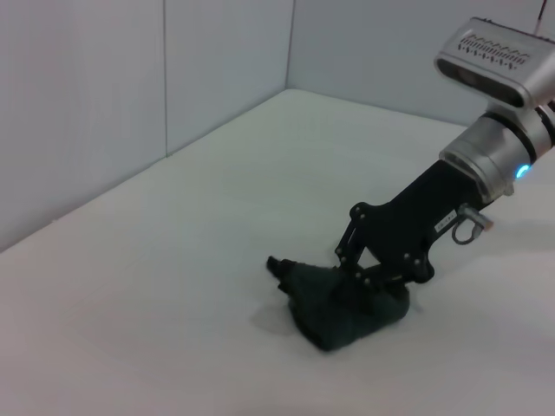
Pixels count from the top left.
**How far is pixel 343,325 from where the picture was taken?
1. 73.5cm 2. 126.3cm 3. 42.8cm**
3

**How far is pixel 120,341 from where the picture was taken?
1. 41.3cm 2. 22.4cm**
1

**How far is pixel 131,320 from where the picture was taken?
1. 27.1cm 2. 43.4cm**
2

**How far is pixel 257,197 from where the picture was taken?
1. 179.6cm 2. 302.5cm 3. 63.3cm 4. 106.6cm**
3

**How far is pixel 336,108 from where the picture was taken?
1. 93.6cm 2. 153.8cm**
1

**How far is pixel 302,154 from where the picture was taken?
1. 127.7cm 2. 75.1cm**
2

